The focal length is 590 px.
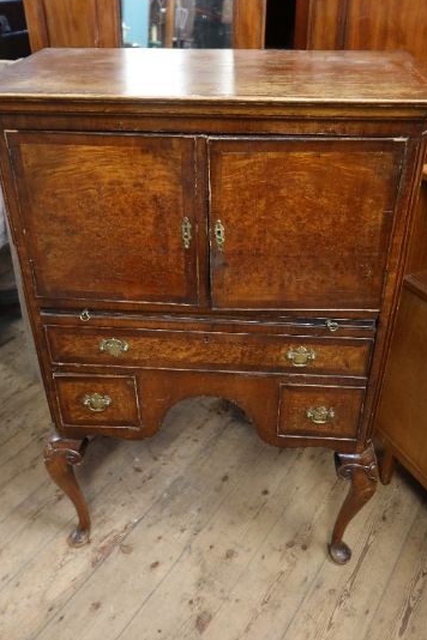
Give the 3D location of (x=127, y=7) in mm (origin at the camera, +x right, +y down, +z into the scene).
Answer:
(-245, -892, 1678)

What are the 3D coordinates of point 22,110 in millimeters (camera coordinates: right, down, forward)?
(-341, -373, 1054)

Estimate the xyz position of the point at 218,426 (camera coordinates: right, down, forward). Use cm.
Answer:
(2, 38, 214)

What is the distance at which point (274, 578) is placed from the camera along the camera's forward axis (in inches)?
64.4

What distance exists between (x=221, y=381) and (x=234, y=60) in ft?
2.40

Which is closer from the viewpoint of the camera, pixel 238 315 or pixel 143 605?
pixel 238 315

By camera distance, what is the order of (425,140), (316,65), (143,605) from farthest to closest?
(143,605)
(316,65)
(425,140)

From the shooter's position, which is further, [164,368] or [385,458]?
[385,458]

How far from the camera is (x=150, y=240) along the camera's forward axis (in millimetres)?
1178

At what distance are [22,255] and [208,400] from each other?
119 cm

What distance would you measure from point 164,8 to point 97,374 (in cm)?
108

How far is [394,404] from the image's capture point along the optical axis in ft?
5.83

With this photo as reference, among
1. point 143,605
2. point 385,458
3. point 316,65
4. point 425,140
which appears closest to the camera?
point 425,140

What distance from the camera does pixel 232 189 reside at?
3.61 ft

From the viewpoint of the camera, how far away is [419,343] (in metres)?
1.63

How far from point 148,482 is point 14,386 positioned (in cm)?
73

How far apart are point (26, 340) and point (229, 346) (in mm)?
1370

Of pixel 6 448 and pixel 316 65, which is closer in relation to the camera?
pixel 316 65

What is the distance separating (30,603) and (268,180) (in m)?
1.25

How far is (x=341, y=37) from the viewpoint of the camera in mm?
1587

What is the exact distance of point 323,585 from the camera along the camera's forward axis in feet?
5.30

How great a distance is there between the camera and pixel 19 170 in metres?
1.13

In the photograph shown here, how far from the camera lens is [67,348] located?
1356 millimetres
